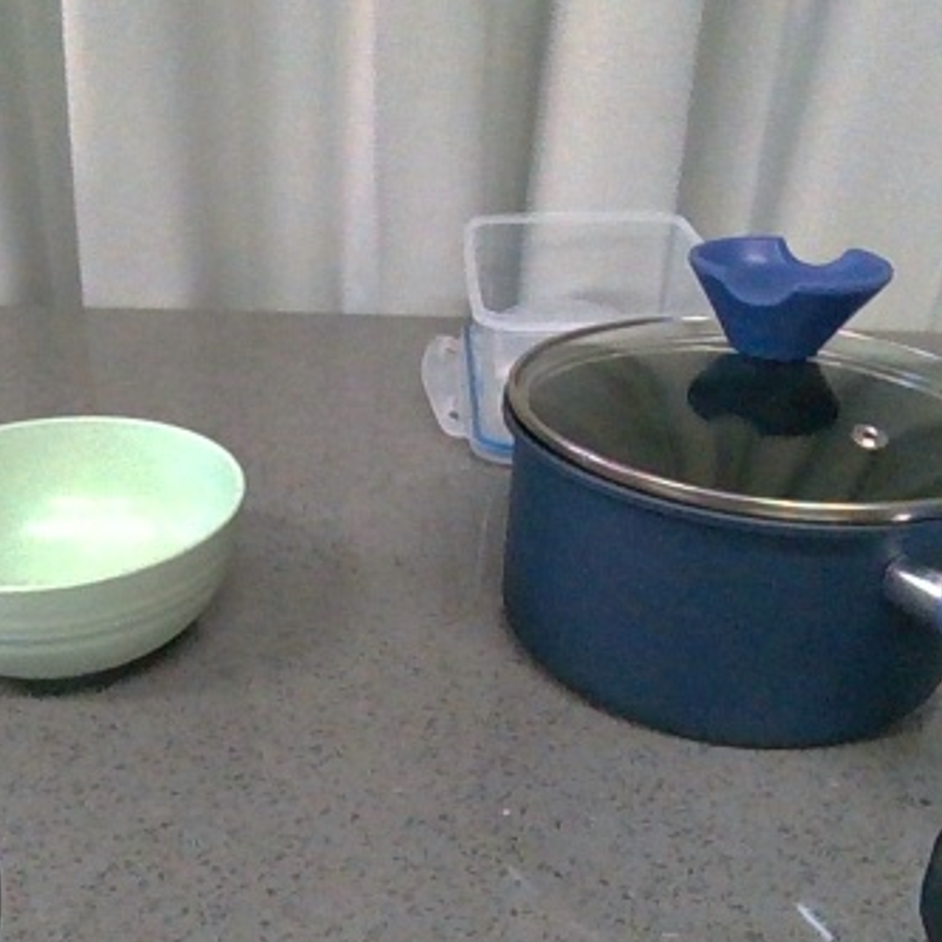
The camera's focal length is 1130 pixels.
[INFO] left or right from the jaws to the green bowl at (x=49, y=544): left
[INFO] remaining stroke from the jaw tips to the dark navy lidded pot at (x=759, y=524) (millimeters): 203
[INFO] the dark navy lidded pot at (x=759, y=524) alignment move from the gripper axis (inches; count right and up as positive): 4, -3
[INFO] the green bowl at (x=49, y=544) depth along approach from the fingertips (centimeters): 32
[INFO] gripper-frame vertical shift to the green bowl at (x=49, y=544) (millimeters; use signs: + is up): -135
